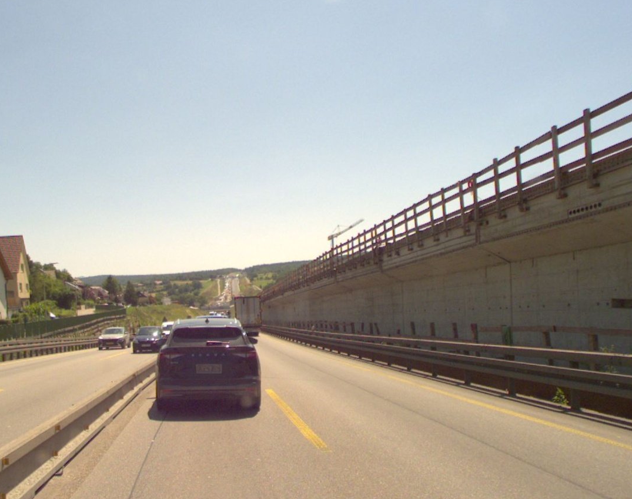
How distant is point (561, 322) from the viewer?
17377 mm

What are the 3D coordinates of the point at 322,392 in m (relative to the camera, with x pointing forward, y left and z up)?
(12.15, -0.07, -3.02)

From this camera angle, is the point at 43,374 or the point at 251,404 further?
the point at 43,374

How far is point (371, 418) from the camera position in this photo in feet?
29.2

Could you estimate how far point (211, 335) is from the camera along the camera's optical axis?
8958 mm

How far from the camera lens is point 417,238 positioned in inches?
953

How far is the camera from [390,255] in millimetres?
27781

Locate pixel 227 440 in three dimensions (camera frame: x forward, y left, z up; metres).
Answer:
(7.13, 1.16, -2.45)

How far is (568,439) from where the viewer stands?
7632 millimetres

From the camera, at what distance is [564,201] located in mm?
15503

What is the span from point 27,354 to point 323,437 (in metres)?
24.3

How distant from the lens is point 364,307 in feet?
120

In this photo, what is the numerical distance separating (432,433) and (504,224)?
11.4m

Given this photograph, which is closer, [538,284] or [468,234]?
[538,284]

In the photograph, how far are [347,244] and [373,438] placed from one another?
2808 cm

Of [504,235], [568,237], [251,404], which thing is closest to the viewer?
[251,404]

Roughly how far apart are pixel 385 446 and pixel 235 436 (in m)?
1.89

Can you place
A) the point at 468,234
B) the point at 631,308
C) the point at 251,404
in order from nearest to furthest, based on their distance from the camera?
the point at 251,404, the point at 631,308, the point at 468,234

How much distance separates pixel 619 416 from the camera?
9.90 m

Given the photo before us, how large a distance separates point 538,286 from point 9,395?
15.0 metres

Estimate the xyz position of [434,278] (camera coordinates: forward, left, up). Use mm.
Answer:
(25872, -4695, -1330)

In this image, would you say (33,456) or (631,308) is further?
(631,308)

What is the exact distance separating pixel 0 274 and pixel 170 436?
60.5 metres
